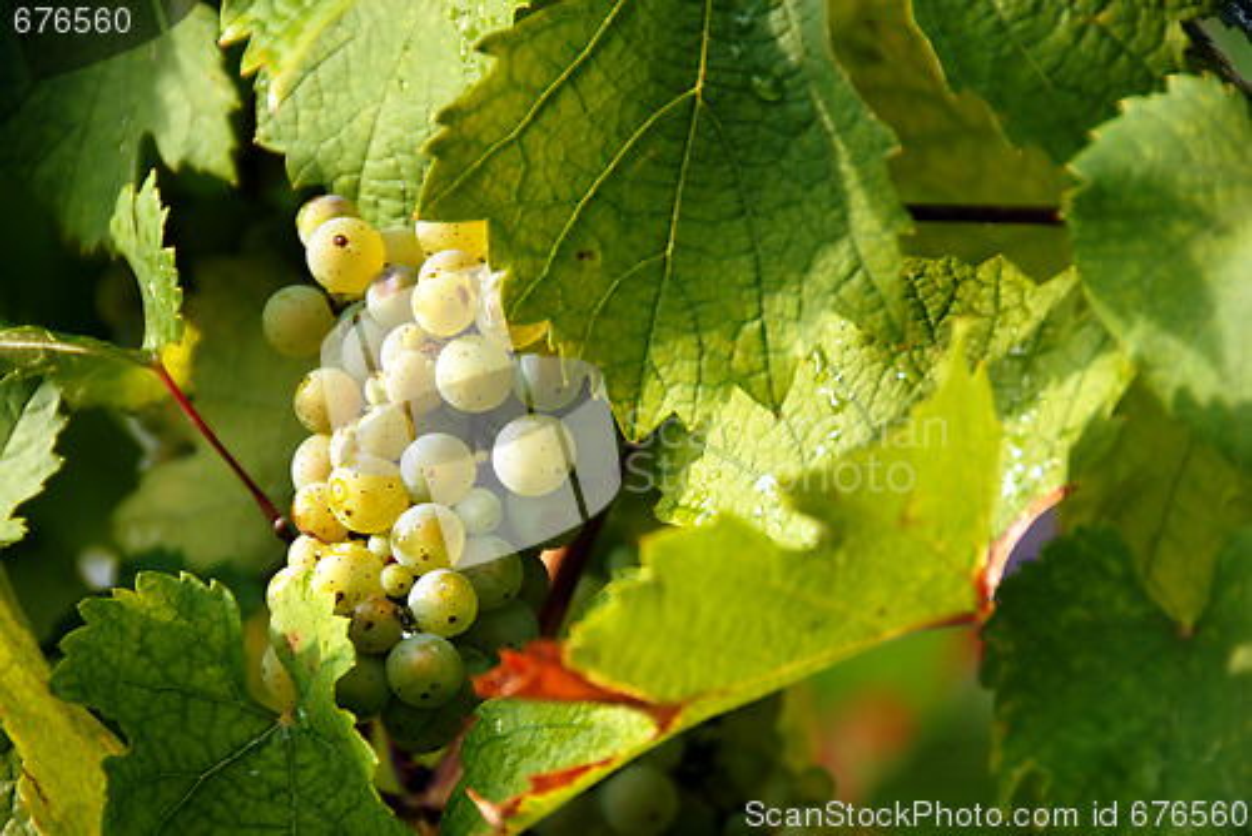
What distance is there between the grape leaf located at (890, 379) and the single grape located at (474, 374)? 0.074 m
How far away does the grape stem located at (224, 454) sit from the point where this was shot? 0.366 m
Depth difference? the green grape located at (424, 724) vs. the point at (905, 484). 0.062 m
Tell me the distance from the camera to the single grape located at (474, 374). 0.326 m
What's the camera's distance to the grape cluster located at (419, 461)? 0.331 m
What distance separates the grape leaf located at (890, 379) from the camera? 0.332 m
Checking: how far is the green grape located at (424, 724) from the grape stem located at (224, 454)? 0.071 m
